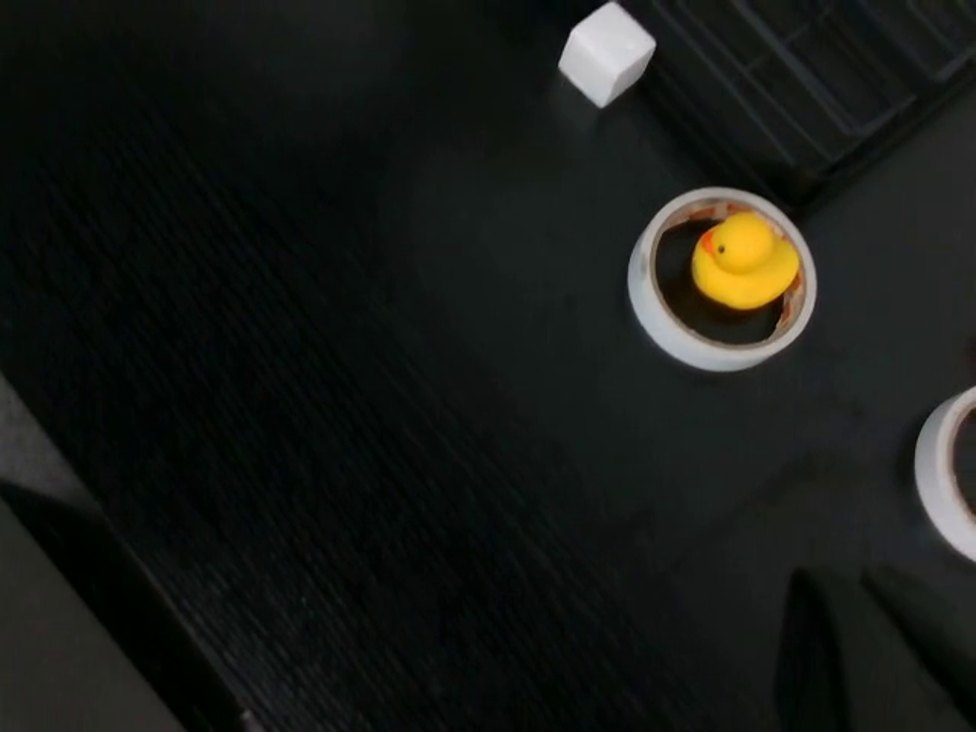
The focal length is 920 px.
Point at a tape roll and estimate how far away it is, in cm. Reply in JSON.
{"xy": [690, 346], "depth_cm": 45.6}
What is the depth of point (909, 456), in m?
0.476
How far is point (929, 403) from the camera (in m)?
0.487
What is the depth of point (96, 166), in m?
0.441
